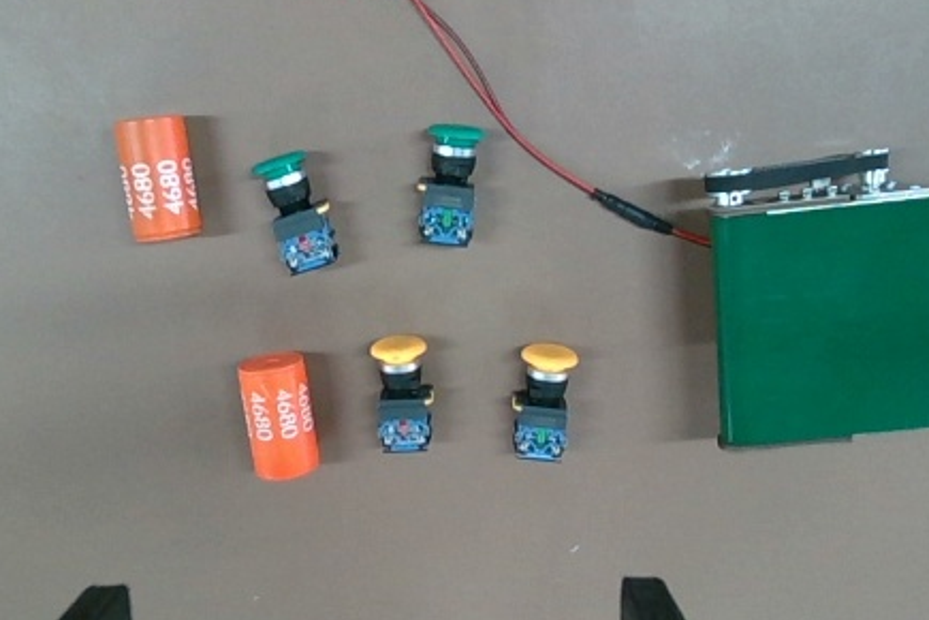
1. After img = np.fliplr(img), which side of the orange cylinder at (154, 144) is the yellow button at (547, 358) on, left or right?
left
2. If an outpainting tool extended the scene outward past the yellow button at (547, 358), away from the orange cylinder at (154, 144), which border would grow, right or left?
right
